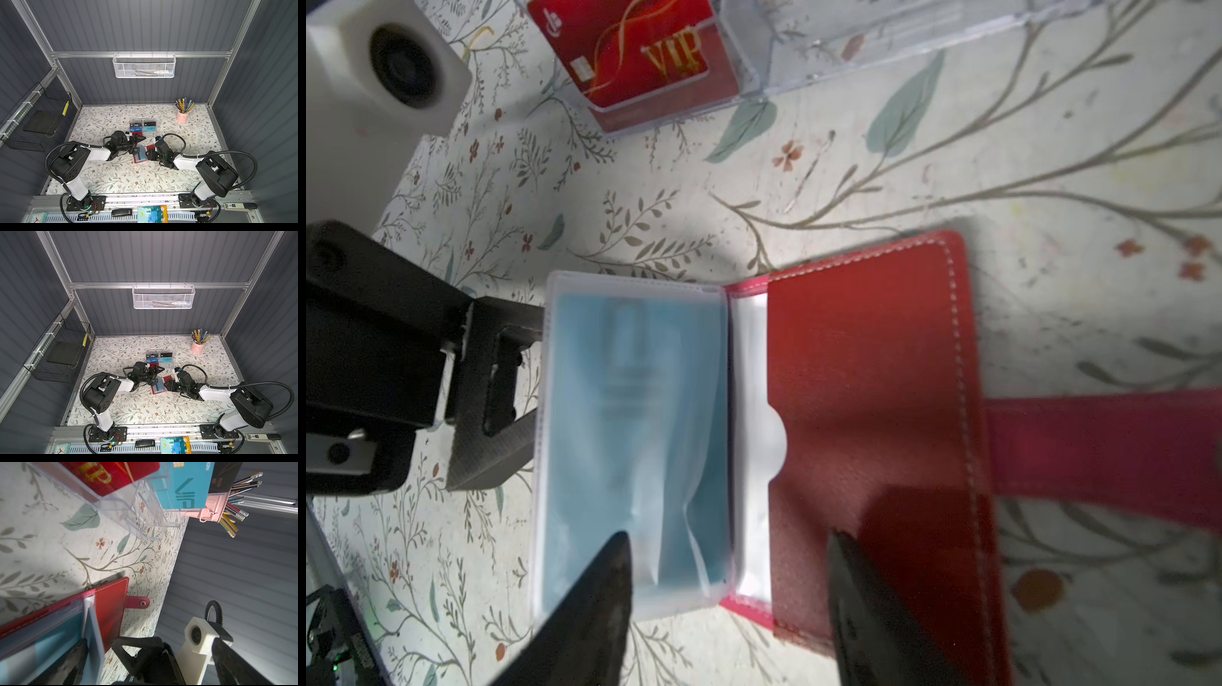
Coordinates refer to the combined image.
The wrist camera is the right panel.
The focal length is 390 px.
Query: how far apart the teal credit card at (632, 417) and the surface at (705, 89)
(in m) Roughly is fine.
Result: It's about 0.12 m.
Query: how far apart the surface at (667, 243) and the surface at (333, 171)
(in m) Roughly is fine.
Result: It's about 0.11 m.
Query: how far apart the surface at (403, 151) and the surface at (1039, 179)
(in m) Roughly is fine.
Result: It's about 0.20 m.
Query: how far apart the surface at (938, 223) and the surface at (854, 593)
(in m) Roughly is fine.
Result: It's about 0.09 m.
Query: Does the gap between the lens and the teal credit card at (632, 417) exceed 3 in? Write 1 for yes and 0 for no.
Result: 1
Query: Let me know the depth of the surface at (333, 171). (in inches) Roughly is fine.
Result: About 4 in from the camera.
